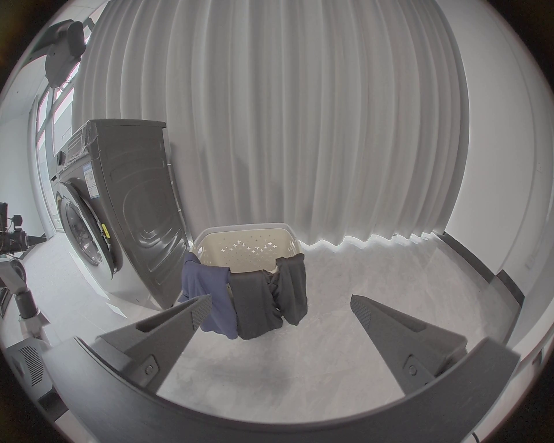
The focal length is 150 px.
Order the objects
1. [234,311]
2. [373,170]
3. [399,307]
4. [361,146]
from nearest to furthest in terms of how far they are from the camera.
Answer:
[234,311], [399,307], [361,146], [373,170]

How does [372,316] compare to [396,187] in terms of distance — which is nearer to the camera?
[372,316]

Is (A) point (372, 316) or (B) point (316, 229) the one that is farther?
(B) point (316, 229)

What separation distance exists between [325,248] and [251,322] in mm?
758

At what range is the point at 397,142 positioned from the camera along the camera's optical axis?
760 millimetres

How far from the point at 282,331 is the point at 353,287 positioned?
0.451 meters

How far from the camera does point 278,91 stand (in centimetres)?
62.7

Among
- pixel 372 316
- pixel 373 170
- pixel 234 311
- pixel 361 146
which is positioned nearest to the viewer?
pixel 372 316

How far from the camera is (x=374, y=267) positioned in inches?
33.67

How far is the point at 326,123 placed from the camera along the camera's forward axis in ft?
2.270

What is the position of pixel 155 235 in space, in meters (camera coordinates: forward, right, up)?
(0.547, -0.536, -0.062)

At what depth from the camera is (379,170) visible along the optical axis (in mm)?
821

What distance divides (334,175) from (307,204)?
241 mm

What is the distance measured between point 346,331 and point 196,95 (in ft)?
4.597

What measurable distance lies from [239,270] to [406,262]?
1131 mm

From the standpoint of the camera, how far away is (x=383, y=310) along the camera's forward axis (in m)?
0.069

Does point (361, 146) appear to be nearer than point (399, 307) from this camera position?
No

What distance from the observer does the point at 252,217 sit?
927 millimetres

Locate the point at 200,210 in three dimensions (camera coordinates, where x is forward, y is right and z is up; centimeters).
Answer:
(95.4, -52.1, 7.3)

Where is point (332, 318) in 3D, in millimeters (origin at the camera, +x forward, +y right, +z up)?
(586, 249, -443)

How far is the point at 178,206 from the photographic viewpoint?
2.380ft

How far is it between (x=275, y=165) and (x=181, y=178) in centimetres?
56.8

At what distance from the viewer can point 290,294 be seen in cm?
43.5
